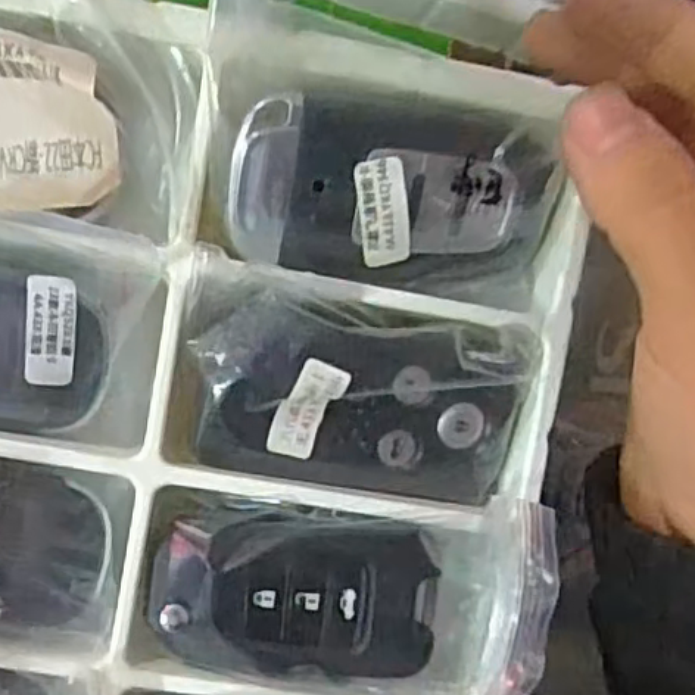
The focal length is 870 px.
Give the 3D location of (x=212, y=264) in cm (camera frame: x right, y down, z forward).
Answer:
(-2.8, -1.7, 17.9)

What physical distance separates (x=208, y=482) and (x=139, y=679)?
0.150 ft

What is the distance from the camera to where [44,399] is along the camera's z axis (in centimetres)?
18.3

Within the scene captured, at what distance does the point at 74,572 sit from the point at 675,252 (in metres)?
0.137

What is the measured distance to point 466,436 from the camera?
0.203m

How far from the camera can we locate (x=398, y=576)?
0.191 m

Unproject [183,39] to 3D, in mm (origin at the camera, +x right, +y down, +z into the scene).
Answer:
(-35, -64, 184)

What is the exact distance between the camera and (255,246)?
0.635ft

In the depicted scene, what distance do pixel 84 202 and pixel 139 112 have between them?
0.073 ft

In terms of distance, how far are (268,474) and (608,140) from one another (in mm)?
96

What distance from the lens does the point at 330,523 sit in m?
0.188

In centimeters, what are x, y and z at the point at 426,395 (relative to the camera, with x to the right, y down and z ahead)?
(1.7, 1.1, 19.6)

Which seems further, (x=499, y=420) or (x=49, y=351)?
(x=499, y=420)

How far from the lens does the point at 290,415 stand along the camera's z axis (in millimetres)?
189

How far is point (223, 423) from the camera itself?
7.32 inches

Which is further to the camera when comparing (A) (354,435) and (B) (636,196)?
(A) (354,435)

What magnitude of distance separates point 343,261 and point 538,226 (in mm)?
46

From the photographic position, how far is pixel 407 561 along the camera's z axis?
0.191 metres

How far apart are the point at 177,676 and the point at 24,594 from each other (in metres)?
0.038

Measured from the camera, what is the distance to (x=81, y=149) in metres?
0.184
